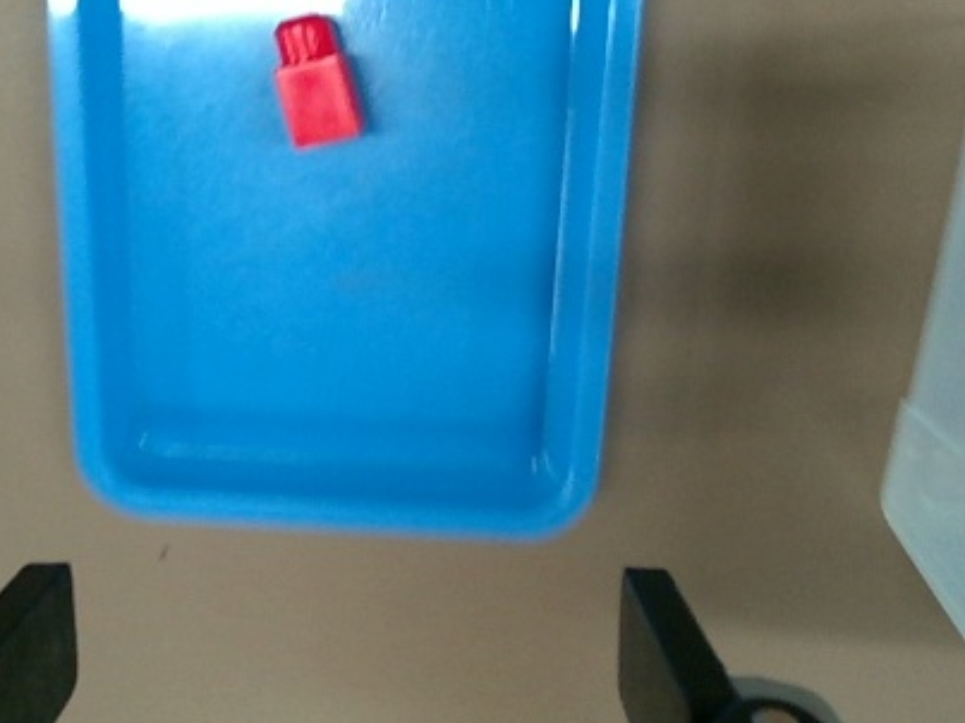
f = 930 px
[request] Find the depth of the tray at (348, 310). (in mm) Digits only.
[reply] 473
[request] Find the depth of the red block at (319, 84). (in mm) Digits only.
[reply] 417
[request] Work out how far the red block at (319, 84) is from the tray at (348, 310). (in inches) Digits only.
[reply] 5
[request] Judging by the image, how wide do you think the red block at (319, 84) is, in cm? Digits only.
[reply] 3
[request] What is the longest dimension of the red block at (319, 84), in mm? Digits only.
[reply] 57
